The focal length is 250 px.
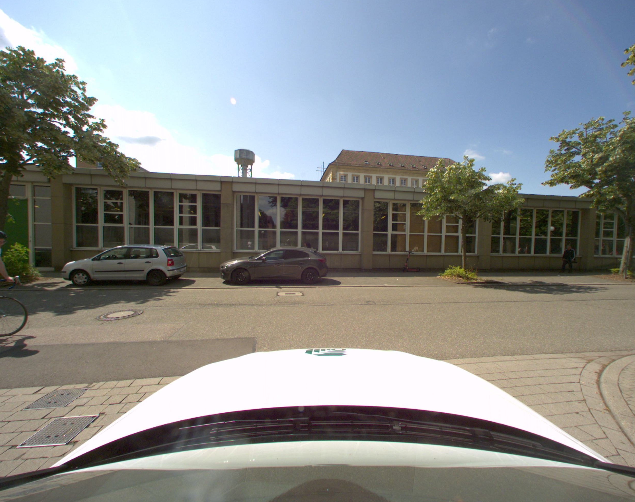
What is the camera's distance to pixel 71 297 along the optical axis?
7.29 metres

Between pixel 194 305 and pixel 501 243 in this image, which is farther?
pixel 501 243

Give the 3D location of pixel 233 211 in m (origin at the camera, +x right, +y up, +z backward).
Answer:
(-4.43, 2.05, -13.30)

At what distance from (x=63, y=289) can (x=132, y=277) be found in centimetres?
199

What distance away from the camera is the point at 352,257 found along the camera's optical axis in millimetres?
14316

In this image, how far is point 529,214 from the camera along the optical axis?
66.2 feet

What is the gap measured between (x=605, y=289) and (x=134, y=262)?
17965mm

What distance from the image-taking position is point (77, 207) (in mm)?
12840

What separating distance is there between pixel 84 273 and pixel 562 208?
1011 inches

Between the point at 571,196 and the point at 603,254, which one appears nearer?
the point at 571,196

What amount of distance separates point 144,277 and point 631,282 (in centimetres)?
2153

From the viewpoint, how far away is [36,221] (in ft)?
40.9

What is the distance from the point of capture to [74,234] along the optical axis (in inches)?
496

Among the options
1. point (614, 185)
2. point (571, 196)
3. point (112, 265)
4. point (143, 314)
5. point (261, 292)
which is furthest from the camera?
point (571, 196)

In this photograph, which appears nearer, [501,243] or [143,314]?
[143,314]

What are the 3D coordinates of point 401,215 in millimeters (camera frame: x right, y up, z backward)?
(5051, 2093, -14891)

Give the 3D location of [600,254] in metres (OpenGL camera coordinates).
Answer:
(19.41, -0.20, -16.65)

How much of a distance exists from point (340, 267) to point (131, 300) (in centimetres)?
981

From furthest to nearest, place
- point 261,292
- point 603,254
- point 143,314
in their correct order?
point 603,254 > point 261,292 > point 143,314

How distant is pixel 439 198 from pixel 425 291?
4.71 m

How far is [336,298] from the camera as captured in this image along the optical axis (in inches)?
289

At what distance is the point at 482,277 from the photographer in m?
12.4

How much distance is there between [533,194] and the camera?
15.2 m
